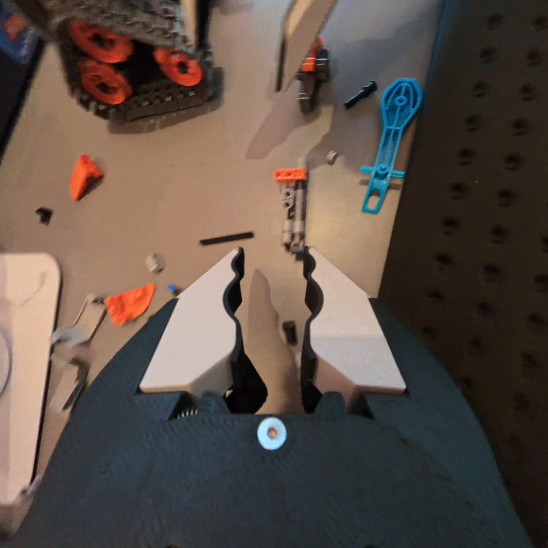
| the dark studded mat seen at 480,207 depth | 5 inches |
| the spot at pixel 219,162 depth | 8 inches |
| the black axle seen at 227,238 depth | 7 inches |
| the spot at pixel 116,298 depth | 8 inches |
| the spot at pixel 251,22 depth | 8 inches |
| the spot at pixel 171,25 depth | 6 inches |
